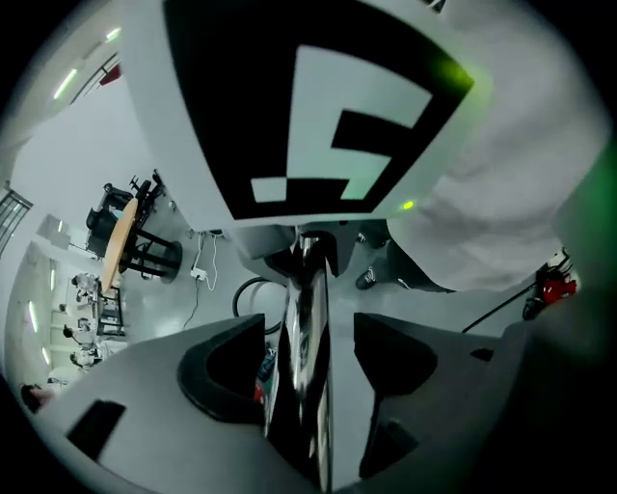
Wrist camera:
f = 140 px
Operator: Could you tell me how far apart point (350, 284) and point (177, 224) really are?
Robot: Just about 8ft.
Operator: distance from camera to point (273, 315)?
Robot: Estimated at 3ft.
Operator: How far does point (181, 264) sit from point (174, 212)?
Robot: Just about 3ft.
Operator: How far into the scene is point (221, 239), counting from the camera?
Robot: Somewhere near 5ft.
